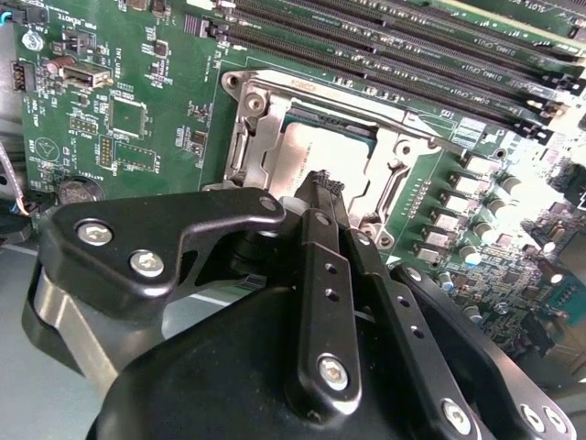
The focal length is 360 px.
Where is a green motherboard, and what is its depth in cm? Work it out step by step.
Position in the image: (133, 114)
Opposite edges: (28, 185), (579, 185)
Size in pixels = 579 - 28 = 551 px
Physical size ≈ 27.5 cm
Distance from the camera = focal length × physical size / size in pixels = 360 × 27.5 / 551 = 18.0 cm
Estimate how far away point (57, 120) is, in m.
0.173
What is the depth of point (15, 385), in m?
0.145
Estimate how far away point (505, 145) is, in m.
0.164
